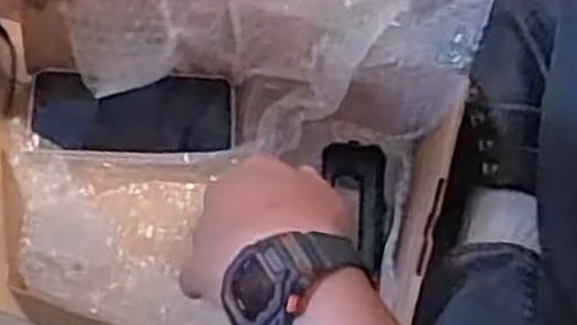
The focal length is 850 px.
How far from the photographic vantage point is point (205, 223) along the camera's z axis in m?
0.518

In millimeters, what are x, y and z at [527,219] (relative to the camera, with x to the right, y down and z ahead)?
(163, 41, 622)

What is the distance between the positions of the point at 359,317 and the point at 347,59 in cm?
29.8

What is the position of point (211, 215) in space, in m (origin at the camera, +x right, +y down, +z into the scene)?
(-0.047, 0.032, 0.511)

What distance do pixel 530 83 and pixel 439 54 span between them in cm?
7.1

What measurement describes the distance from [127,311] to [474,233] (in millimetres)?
254

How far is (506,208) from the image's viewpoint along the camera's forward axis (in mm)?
632

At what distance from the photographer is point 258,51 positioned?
674mm

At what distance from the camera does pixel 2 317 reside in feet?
2.011

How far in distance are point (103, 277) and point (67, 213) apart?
68mm

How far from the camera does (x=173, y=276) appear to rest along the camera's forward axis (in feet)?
2.058

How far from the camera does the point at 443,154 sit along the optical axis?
630 mm

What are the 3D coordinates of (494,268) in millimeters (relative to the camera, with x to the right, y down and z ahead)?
(134, 71, 585)

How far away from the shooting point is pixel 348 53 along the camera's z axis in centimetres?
65.6

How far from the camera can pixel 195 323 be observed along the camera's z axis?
1.952 feet

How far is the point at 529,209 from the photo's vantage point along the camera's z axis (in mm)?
624
